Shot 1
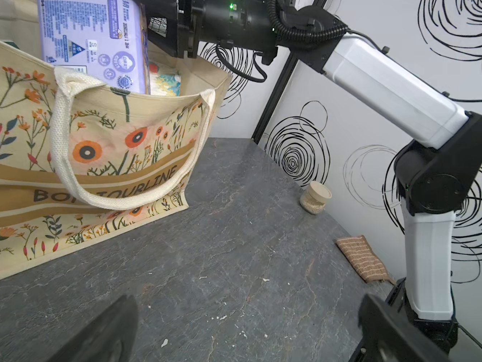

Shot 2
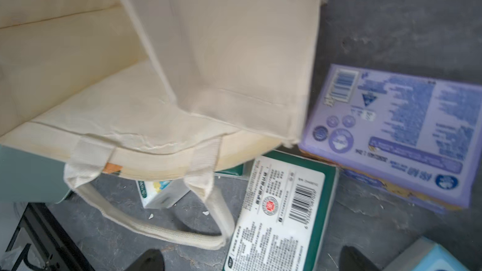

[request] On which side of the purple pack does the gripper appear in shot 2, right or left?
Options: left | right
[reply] left
